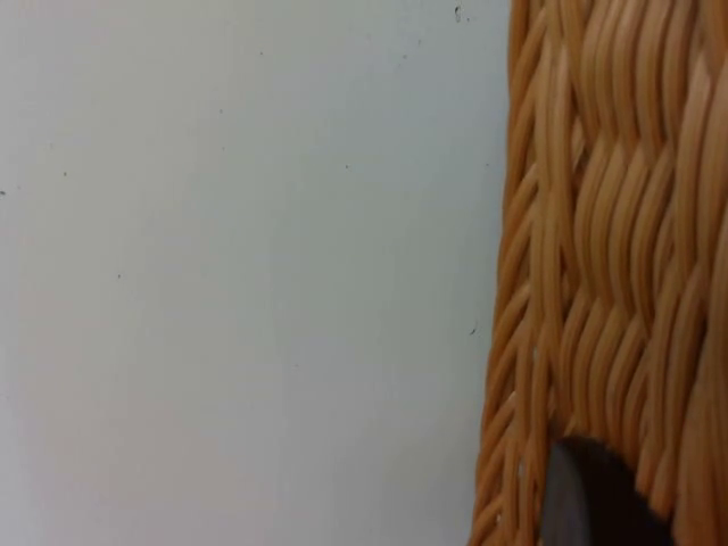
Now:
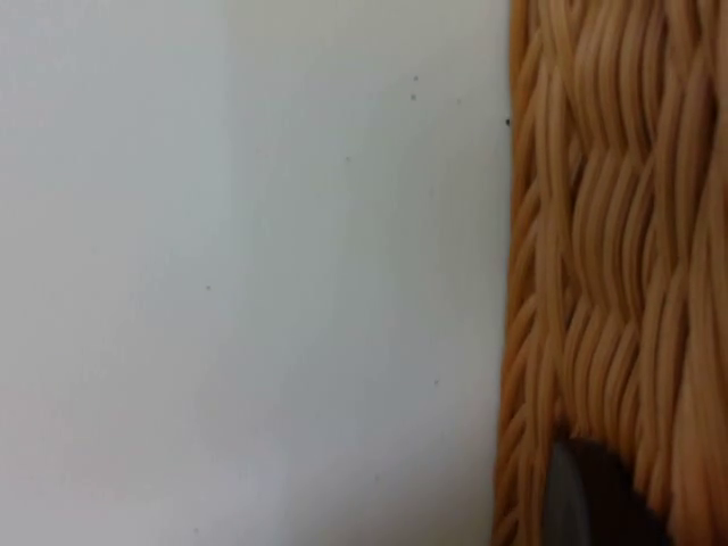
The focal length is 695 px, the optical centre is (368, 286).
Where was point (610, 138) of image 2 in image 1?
moved
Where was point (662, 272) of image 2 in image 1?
moved
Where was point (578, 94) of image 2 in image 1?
moved
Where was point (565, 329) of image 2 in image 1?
moved
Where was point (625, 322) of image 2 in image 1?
moved
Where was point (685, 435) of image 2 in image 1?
moved
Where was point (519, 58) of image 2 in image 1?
moved
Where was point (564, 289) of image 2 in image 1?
moved
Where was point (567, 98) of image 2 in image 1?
moved
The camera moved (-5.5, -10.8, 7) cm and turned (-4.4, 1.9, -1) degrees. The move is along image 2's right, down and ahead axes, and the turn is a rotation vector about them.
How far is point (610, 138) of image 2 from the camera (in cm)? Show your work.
Same point in image 1: it moved, so can't triangulate
Depth by eye ≈ 9.4 cm
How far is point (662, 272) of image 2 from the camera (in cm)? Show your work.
Same point in image 1: it moved, so can't triangulate
Depth by eye ≈ 8.8 cm
